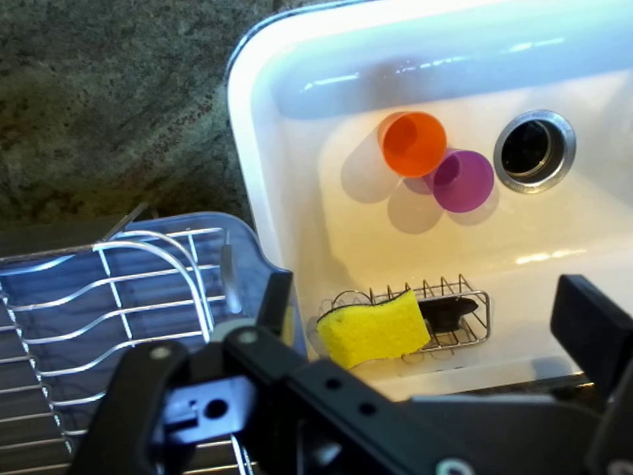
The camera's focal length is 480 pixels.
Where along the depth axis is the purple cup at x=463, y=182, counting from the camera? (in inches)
approximately 23.9in
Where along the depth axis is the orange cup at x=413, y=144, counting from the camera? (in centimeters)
approximately 58.6cm
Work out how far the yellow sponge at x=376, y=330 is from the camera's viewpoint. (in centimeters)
approximately 54.5cm
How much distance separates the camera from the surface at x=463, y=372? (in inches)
approximately 21.5in
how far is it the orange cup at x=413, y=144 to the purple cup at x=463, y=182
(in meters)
approximately 0.083m
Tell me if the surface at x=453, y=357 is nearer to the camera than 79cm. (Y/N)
Y
